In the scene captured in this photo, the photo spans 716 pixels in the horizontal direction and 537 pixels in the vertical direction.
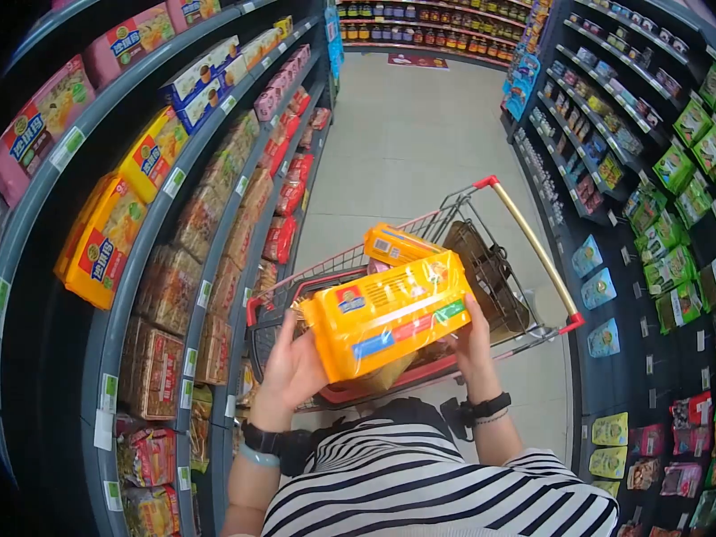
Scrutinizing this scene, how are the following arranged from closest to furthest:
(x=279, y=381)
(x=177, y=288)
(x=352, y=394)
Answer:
(x=279, y=381), (x=352, y=394), (x=177, y=288)

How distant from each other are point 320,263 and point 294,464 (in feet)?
1.802

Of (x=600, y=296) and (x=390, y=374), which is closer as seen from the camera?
(x=390, y=374)

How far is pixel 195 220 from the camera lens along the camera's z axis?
668 mm

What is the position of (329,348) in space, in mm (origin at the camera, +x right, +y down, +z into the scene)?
(-37, 102, 341)

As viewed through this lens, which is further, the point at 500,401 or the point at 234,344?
the point at 234,344

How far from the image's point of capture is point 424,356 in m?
0.733

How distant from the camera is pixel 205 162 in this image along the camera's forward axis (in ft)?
2.825

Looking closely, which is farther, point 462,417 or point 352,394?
point 352,394

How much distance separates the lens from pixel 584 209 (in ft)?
3.569

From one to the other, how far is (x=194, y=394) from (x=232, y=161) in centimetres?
79.4

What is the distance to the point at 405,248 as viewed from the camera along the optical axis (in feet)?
2.038

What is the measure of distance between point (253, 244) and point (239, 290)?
0.196m

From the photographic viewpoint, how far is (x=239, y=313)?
94.5cm

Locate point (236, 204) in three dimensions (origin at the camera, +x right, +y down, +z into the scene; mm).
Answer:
(-411, -214, 845)

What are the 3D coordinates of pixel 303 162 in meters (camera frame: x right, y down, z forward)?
(-0.329, -0.619, 1.511)

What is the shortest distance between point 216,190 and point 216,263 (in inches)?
8.70

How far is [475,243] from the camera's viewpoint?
0.689 m

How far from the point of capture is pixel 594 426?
79.4 cm

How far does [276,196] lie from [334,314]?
0.968m

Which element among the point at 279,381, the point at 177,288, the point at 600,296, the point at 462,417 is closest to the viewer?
the point at 279,381

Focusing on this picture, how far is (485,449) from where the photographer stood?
1.074 ft

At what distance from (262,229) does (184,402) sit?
0.745 m
